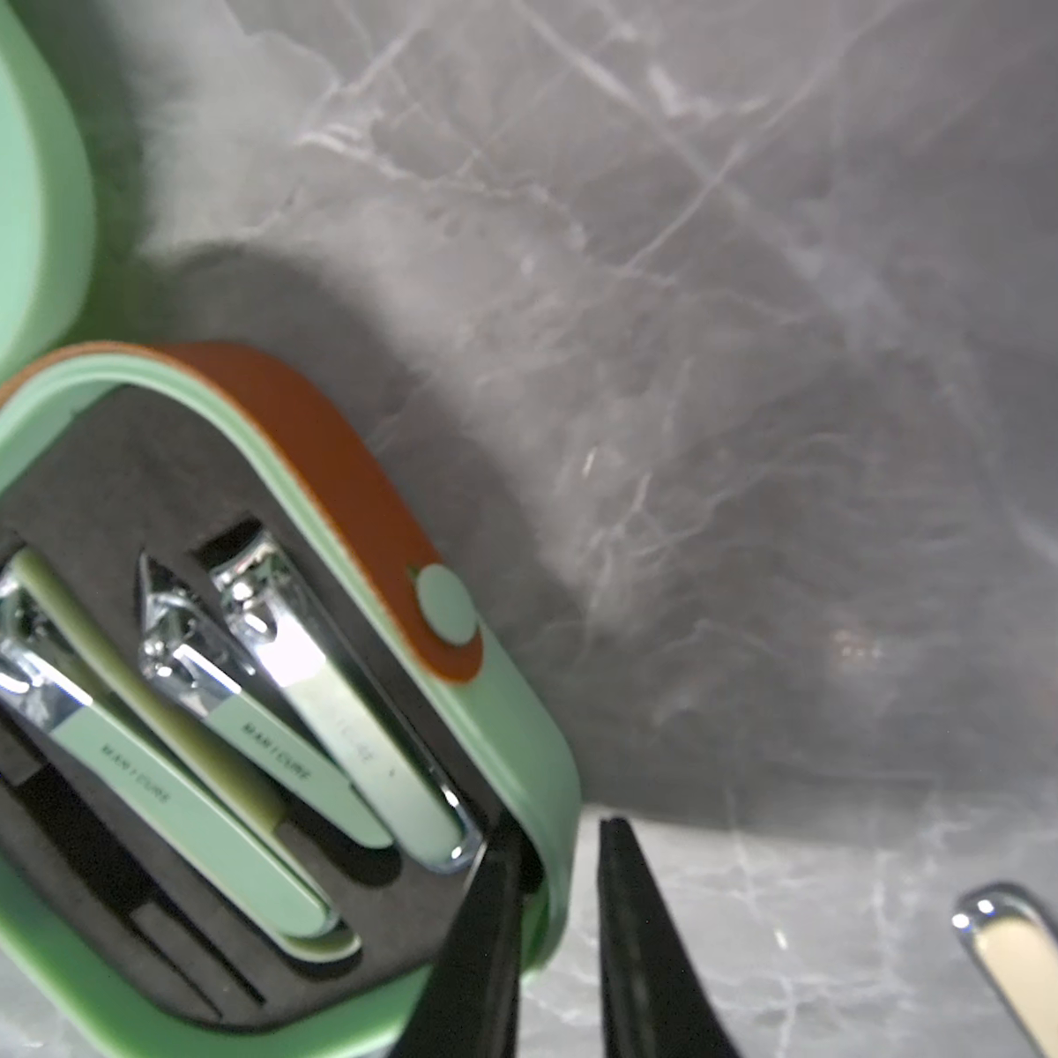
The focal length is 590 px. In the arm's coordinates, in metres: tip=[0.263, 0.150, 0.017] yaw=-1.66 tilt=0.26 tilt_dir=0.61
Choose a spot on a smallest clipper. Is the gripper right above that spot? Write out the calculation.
Smallest clipper: at (269, 607)
Going straight down, the gripper lands at: (535, 859)
Offset right in the image ≈ -0.038 m
Offset up in the image ≈ 0.040 m
Image right, in the arm's axes = (cos(yaw), sin(yaw)) = (cos(-1.66), sin(-1.66)) = (-0.089, -0.996)
Image up, in the arm's axes = (-sin(yaw), cos(yaw)) = (0.996, -0.089)
Move = offset right * image right + offset up * image up = -0.038 * (-0.089, -0.996) + 0.040 * (0.996, -0.089) = (0.043, 0.034) m
New position = tip + move = (0.263, 0.150) + (0.043, 0.034) = (0.306, 0.184) m
Distance to move = sqrt(0.043^2 + 0.034^2) = 0.055 m
Lined up (within 0.02 m)? 0.055 >= 0.02, so no
